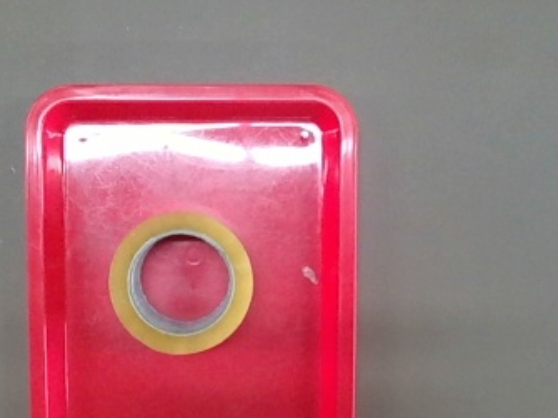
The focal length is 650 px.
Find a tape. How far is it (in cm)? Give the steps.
Position in the image: (175, 337)
Opposite edges: (109, 283), (252, 283)
Size in the image = 252 - 109 = 143 px
Actual size ≈ 11.1 cm
Distance = focal length * actual size / size in the image = 650 * 11.1 / 143 = 50.5 cm
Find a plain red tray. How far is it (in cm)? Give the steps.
Position in the image: (250, 415)
Opposite edges: (30, 288), (353, 288)
Size in the image = 353 - 30 = 323 px
Actual size ≈ 26.2 cm
Distance = focal length * actual size / size in the image = 650 * 26.2 / 323 = 52.7 cm
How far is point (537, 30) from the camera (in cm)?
54.1
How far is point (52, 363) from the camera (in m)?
0.537
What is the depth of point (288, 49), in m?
0.540
